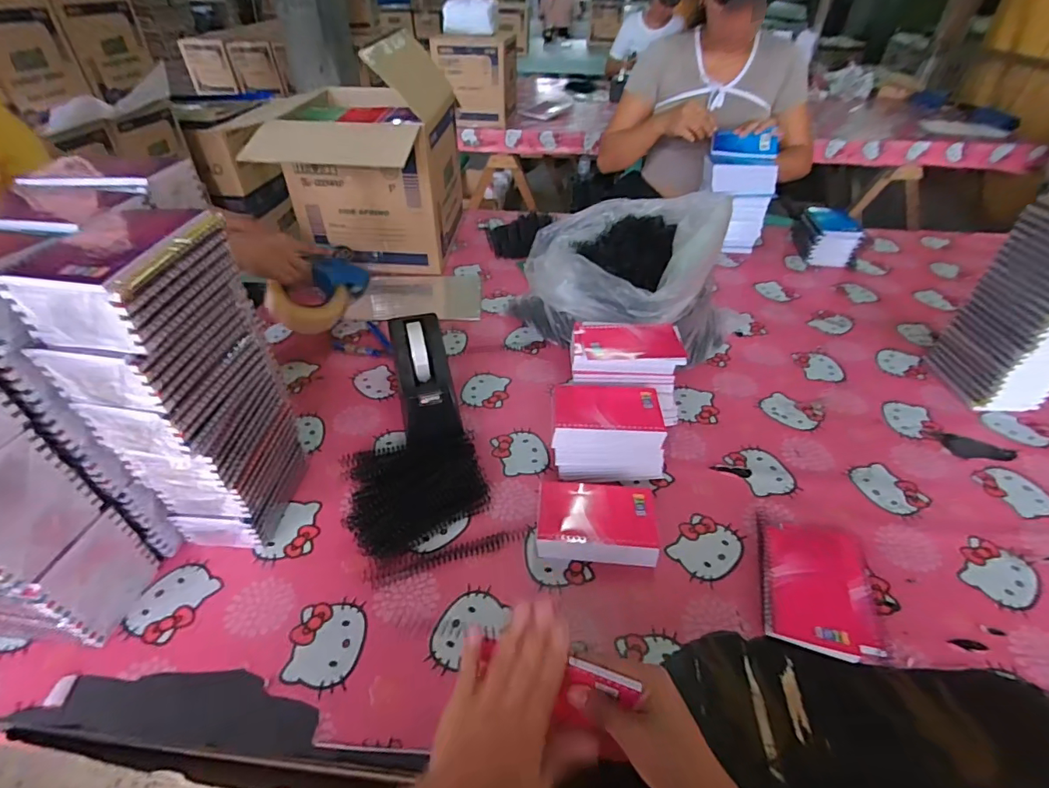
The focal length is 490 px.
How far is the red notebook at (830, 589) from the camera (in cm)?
52.5
